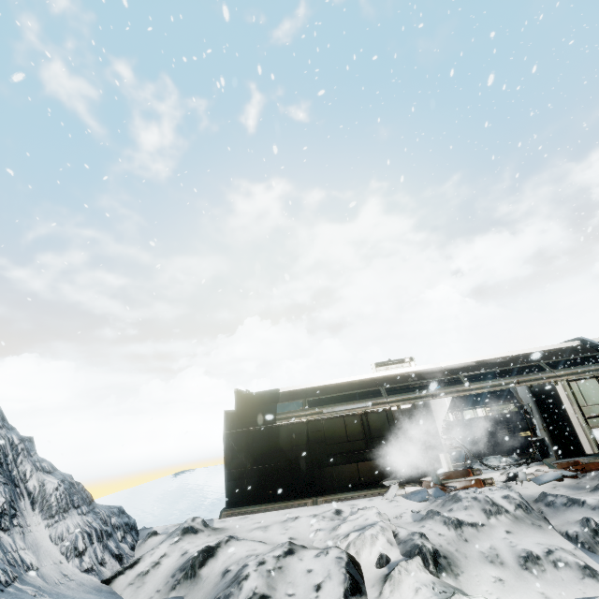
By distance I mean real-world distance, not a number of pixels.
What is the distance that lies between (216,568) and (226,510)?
4.32 m

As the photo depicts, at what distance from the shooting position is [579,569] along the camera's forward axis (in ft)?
19.3

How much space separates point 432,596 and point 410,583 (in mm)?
451

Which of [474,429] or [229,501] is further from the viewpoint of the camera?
[474,429]

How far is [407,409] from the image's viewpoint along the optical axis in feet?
41.3

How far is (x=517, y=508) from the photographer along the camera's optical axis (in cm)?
772

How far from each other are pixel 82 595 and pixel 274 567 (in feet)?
14.2

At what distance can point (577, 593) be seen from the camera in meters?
5.54

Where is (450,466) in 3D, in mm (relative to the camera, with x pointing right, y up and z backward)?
(5847, -6463, -11586)

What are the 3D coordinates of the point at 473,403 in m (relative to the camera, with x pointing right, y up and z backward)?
(11.47, -6.89, -19.78)

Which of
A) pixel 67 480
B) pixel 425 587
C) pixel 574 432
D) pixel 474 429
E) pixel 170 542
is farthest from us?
pixel 474 429

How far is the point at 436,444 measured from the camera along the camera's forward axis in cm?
1157

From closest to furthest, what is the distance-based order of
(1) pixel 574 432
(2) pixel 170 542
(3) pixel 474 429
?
(2) pixel 170 542, (1) pixel 574 432, (3) pixel 474 429

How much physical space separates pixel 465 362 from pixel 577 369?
4.26 meters

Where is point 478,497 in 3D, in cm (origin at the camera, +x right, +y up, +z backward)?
(480, -530, -802)

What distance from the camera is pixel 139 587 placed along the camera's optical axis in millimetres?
7195

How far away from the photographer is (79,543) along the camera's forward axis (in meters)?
7.68

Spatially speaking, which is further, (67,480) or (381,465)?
(381,465)

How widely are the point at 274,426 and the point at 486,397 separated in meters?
15.2

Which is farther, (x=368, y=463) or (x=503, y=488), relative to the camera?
(x=368, y=463)

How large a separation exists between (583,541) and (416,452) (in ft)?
18.3

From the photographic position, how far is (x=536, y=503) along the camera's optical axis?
840cm

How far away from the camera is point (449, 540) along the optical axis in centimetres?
698
